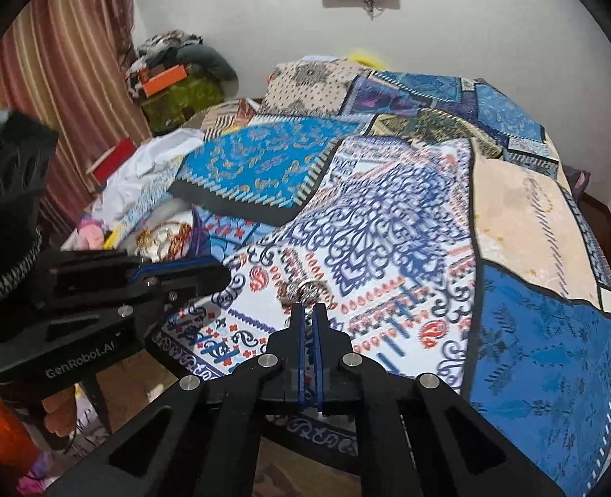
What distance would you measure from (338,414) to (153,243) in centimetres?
22.6

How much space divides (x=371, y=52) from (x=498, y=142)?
43.20 inches

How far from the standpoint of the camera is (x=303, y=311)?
11.2 centimetres

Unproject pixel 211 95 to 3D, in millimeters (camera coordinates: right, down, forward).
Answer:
(-649, -1064, 1394)

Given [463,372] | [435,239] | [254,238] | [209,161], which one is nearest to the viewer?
[463,372]

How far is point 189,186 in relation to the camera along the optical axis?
0.929 ft

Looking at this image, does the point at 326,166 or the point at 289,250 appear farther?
the point at 326,166

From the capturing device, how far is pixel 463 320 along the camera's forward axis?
0.363 feet

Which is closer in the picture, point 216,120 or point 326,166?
point 326,166

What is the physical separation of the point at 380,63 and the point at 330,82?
885 mm

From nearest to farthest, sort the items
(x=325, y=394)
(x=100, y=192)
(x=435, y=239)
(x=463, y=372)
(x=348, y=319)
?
(x=325, y=394)
(x=463, y=372)
(x=348, y=319)
(x=435, y=239)
(x=100, y=192)

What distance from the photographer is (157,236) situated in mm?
218

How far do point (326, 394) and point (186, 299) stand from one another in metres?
0.084

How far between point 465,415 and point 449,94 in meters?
0.759

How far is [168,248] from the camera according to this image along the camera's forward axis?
7.93 inches

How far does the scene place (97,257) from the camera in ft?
0.368

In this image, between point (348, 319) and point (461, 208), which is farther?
point (461, 208)

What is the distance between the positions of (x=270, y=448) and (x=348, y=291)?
0.300 ft

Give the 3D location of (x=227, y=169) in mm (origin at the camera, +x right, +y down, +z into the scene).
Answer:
(-102, -104, 302)

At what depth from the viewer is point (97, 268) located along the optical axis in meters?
0.102

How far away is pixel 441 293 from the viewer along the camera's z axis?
0.401 ft

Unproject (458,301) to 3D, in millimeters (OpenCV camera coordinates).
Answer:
(85, 29, 117)

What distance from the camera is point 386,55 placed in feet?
3.216
